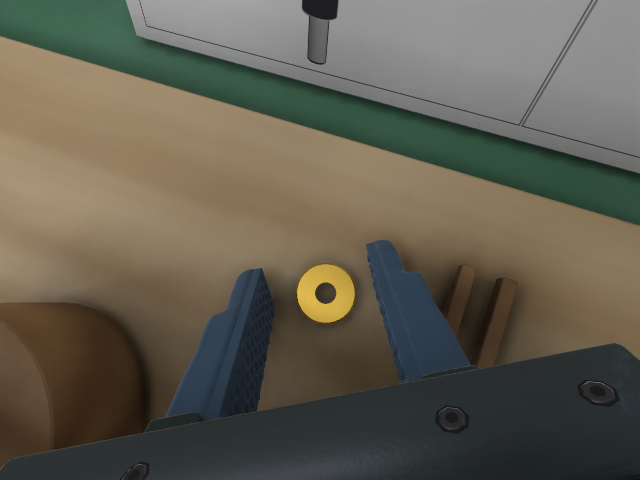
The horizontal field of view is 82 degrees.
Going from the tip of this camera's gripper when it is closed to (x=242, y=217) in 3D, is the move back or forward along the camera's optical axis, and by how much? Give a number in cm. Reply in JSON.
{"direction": "forward", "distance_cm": 1.9}

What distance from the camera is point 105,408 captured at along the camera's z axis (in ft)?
0.452

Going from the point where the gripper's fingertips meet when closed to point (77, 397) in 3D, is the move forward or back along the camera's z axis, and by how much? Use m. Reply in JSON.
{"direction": "back", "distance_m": 0.025}

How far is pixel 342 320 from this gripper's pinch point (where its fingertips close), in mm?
23

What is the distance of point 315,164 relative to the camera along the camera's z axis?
6.72 inches

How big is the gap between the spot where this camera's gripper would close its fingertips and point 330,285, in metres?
0.012

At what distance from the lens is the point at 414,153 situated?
0.184 m

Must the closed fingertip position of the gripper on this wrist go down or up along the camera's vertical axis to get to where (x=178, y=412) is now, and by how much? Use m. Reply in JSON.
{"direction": "down", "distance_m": 0.026}

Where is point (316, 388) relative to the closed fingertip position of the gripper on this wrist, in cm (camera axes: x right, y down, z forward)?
(-0.1, 4.8, 0.3)

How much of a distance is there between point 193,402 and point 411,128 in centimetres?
15.7

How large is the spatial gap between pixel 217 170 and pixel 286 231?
0.046m

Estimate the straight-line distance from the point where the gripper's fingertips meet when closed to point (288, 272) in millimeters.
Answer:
18

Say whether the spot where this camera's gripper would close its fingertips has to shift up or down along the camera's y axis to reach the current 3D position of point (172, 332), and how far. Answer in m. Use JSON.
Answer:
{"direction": "down", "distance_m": 0.027}

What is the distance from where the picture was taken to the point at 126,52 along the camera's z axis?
21.5 centimetres

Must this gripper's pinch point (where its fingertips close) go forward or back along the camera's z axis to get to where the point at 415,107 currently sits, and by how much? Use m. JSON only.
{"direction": "forward", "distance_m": 0.029}

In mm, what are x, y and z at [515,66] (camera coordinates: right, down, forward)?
(81, -72, 152)

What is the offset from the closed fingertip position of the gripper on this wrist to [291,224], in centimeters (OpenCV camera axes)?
(-1.3, -2.2, 1.6)

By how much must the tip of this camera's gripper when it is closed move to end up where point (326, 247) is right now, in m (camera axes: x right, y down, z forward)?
(0.003, -0.012, 0.012)

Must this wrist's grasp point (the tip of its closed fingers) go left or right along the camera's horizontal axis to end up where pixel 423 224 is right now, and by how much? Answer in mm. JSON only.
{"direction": "right", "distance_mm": 46}

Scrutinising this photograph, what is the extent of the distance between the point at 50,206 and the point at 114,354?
0.087 m
